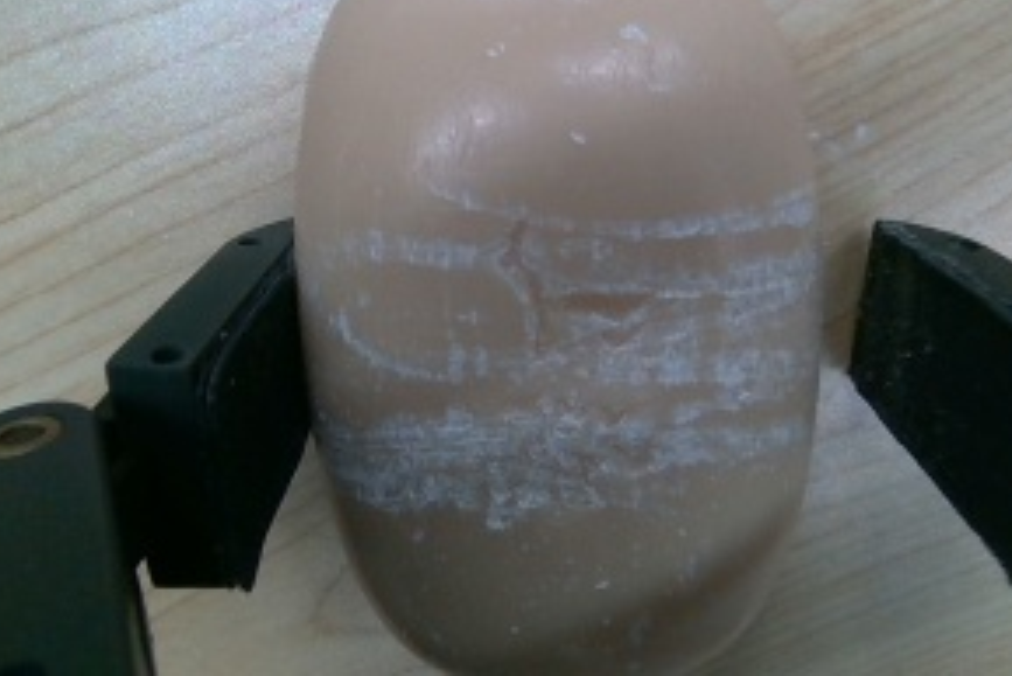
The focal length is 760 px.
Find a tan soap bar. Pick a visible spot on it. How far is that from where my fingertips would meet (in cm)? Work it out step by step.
Where the fingertips would meet: pixel (586, 269), depth ≈ 11.2 cm
Tan soap bar: pixel (558, 211), depth ≈ 6.4 cm
Ahead = object depth - fingertip depth = 6.4 - 11.2 = -4.8 cm
Right of the fingertips ≈ -0.7 cm
Down from the fingertips ≈ -0.6 cm
Distance = sqrt(ahead^2 + right^2 + down^2) = sqrt((-4.8)^2 + (-0.7)^2 + (-0.6)^2) = 4.9 cm
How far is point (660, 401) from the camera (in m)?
0.069
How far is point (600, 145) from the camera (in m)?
0.063
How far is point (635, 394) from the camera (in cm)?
6.8
